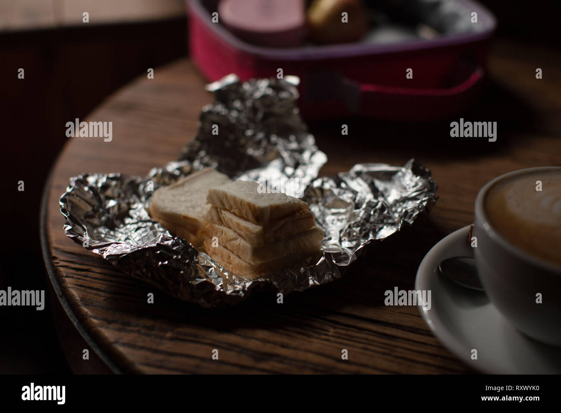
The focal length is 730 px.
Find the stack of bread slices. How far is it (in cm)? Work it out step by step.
Position in the image: (237, 222)
Edge pixels: (153, 196), (320, 249)
Size in pixels = √((320 - 153)² + (249 - 196)²) = 175 px
True size ≈ 12.7 cm
Depth = focal length · true size / size in pixels = 730 · 12.7 / 175 = 53.0 cm
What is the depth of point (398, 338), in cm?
48.7
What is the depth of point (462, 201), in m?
0.623
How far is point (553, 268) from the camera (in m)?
0.415
